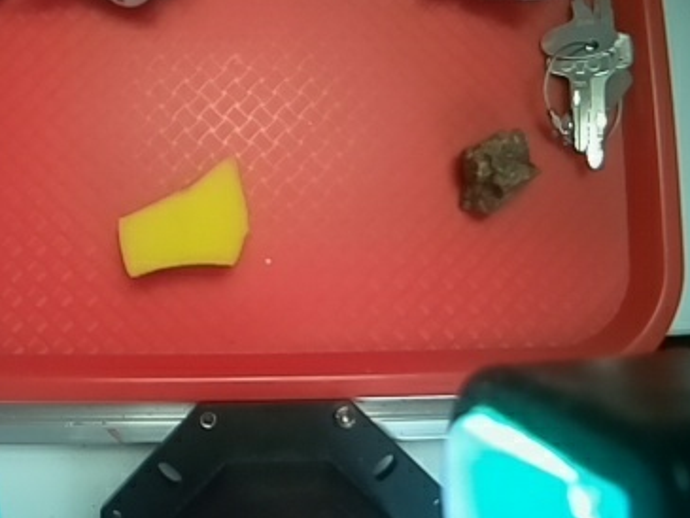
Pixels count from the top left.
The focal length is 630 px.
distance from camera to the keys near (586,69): 31 centimetres
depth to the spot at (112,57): 27 centimetres
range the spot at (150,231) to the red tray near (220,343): 6 centimetres
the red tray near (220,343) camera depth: 28 centimetres
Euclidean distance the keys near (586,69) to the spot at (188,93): 19 centimetres
